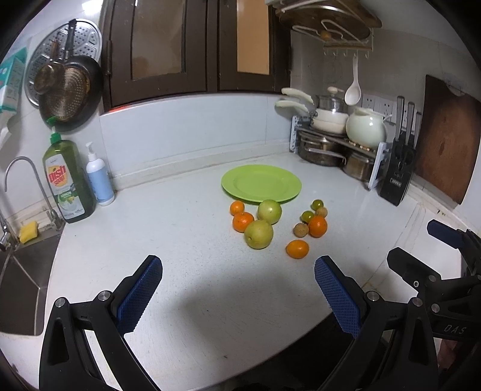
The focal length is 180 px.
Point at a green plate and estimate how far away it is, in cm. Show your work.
Position in the image: (251, 182)
Edges: (221, 183), (301, 183)
Size in the image = 301 − 221 = 80 px
True size ≈ 22.2 cm
Distance from the camera = focal length × true size / size in the image = 180 × 22.2 / 80 = 50.0 cm
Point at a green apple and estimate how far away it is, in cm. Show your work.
Position in the image: (259, 232)
Edges: (248, 245), (269, 223)
Size in the image = √((269 − 248)² + (245 − 223)²) = 30 px
True size ≈ 5.2 cm
Distance from the camera = focal length × true size / size in the image = 180 × 5.2 / 30 = 31.2 cm
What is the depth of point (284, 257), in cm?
30.8
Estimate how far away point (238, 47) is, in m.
0.526
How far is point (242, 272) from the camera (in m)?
0.281
